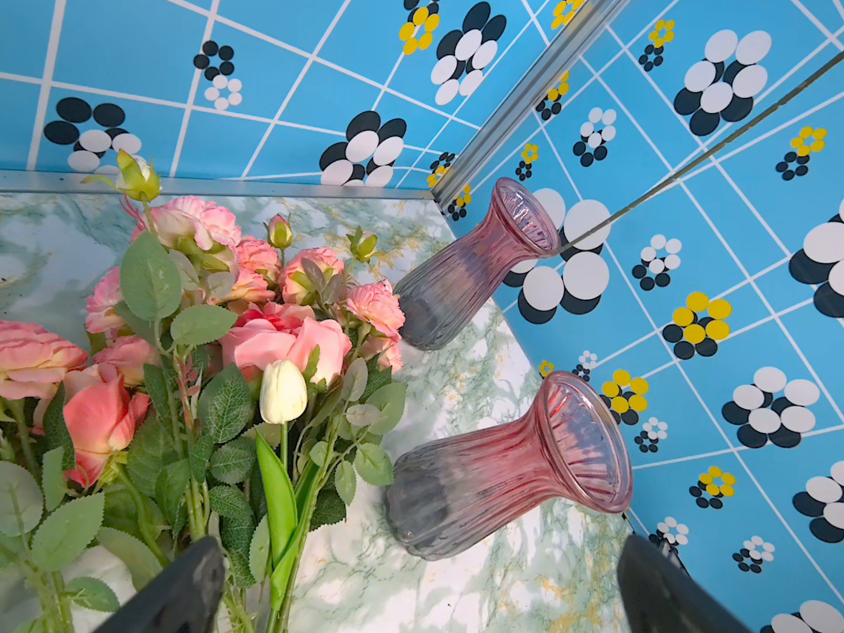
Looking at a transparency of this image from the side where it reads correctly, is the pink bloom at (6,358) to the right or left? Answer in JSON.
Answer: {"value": "left"}
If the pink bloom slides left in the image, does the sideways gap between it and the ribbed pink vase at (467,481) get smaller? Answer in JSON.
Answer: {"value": "no"}
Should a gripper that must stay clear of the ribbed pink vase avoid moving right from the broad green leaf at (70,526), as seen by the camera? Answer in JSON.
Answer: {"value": "yes"}
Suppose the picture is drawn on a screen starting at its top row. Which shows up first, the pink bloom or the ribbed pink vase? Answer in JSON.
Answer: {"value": "the pink bloom"}
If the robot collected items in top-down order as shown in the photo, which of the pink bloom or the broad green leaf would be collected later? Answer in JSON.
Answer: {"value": "the broad green leaf"}
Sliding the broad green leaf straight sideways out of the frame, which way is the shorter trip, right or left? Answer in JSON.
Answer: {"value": "left"}
